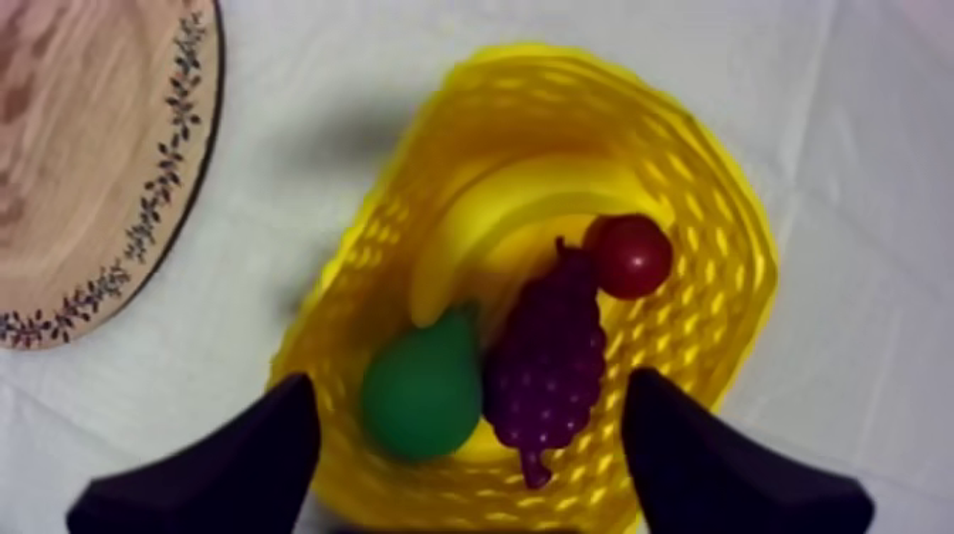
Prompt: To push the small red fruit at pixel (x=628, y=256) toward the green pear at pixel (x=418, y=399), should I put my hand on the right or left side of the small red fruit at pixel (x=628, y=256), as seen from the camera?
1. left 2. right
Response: 2

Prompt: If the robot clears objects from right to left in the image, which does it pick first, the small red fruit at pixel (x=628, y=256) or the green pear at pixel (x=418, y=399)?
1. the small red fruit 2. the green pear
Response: 1

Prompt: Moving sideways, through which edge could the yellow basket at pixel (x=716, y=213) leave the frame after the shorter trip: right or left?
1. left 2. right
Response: 2

